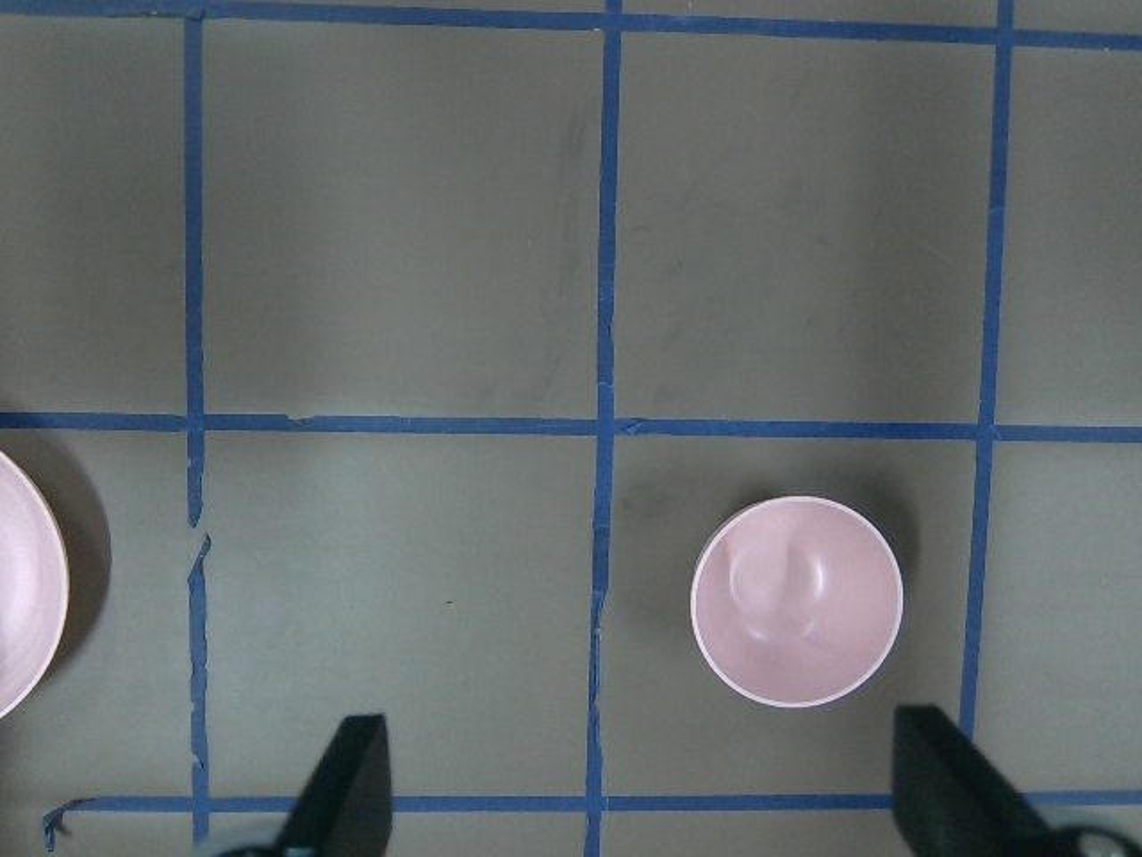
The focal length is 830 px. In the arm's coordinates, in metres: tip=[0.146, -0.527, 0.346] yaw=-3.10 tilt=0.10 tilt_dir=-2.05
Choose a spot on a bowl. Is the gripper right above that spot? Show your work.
Bowl: pixel (798, 590)
Spot straight below the gripper: (572, 517)
Error right in the image ~ 0.138 m
Error up in the image ~ -0.048 m
Image right, in the arm's axes = (cos(yaw), sin(yaw)) = (cos(-3.10), sin(-3.10)) = (-0.999, -0.042)
Image up, in the arm's axes = (-sin(yaw), cos(yaw)) = (0.042, -0.999)
Move = error right * image right + error up * image up = 0.138 * (-0.999, -0.042) + (-0.048) * (0.042, -0.999) = (-0.140, 0.042) m
Goal = tip + move = (0.146, -0.527) + (-0.140, 0.042) = (0.006, -0.485) m
Distance to move = sqrt((-0.140)**2 + 0.042**2) = 0.146 m
Lined up (within 0.02 m)? 0.146 >= 0.02, so no
